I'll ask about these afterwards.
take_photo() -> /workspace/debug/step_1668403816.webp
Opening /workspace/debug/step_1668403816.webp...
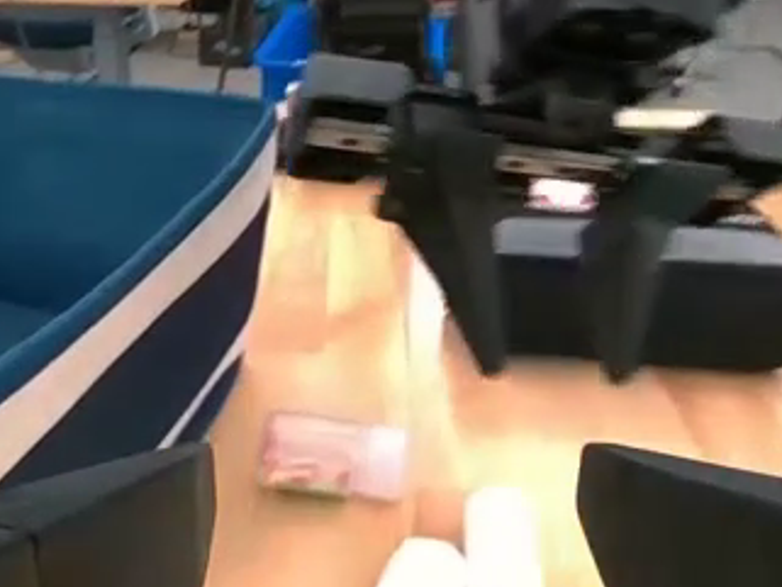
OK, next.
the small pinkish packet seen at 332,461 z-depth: 33.6 cm
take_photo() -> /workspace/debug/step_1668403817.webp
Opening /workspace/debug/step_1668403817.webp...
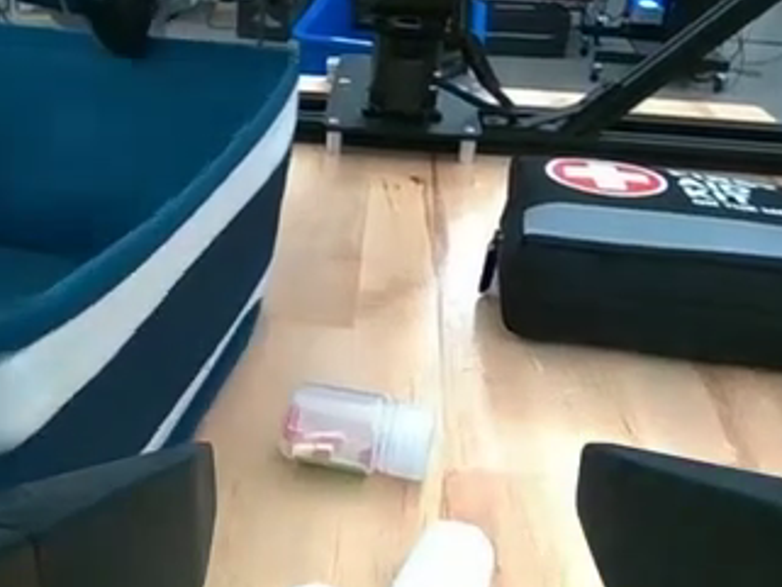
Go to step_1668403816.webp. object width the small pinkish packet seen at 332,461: 3.3 cm
